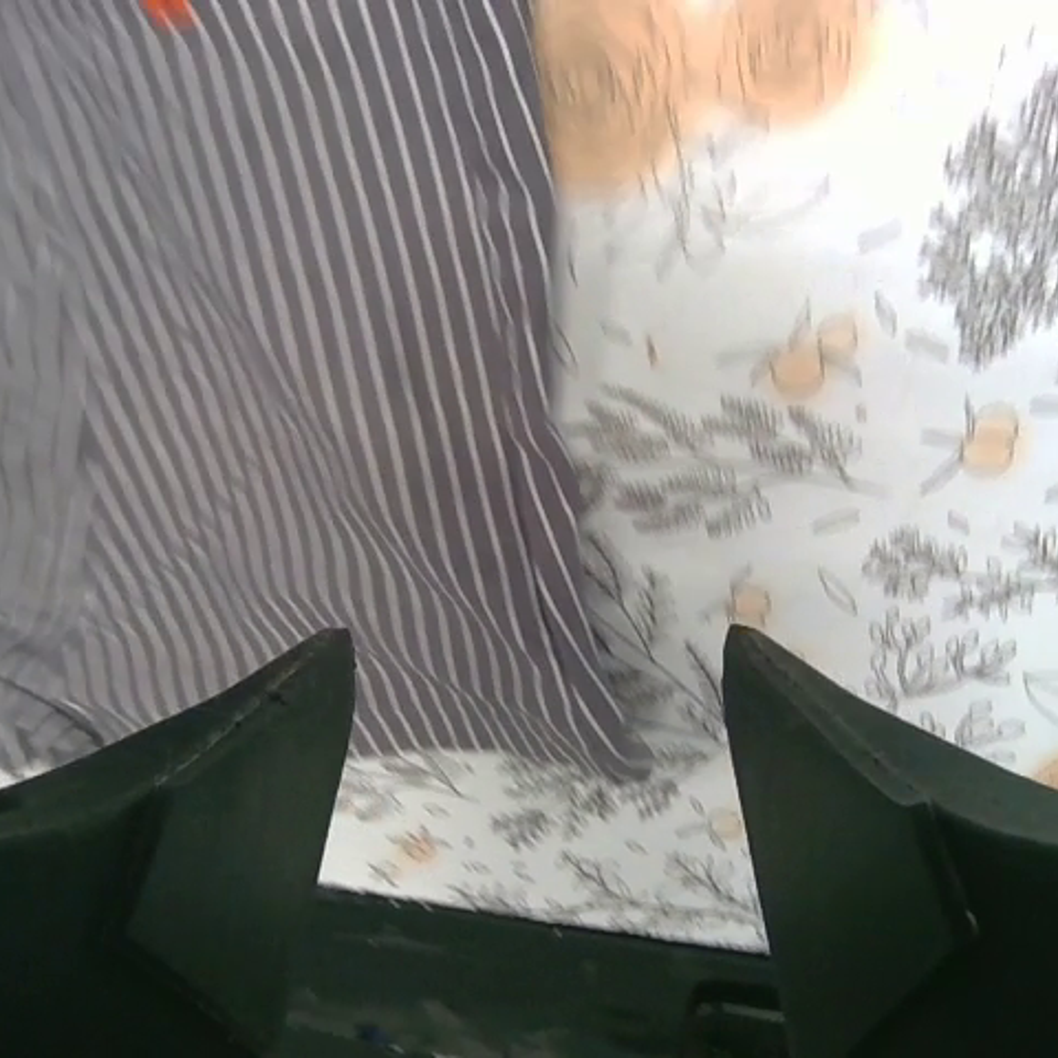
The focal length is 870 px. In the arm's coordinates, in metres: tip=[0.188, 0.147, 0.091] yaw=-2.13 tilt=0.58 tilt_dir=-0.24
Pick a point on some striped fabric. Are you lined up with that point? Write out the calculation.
Striped fabric: at (195, 285)
Going straight down, the gripper lands at: (603, 518)
Error right in the image ≈ -0.106 m
Error up in the image ≈ 0.056 m
Image right, in the arm's axes = (cos(yaw), sin(yaw)) = (cos(-2.13), sin(-2.13)) = (-0.531, -0.848)
Image up, in the arm's axes = (-sin(yaw), cos(yaw)) = (0.848, -0.531)
Move = error right × image right + error up × image up = -0.106 × (-0.531, -0.848) + 0.056 × (0.848, -0.531) = (0.104, 0.060) m
Target = tip + move = (0.188, 0.147) + (0.104, 0.060) = (0.292, 0.207) m
Length of the move = √(0.104² + 0.060²) = 0.120 m
Lined up (within 0.02 m)? 0.120 ≥ 0.02, so no
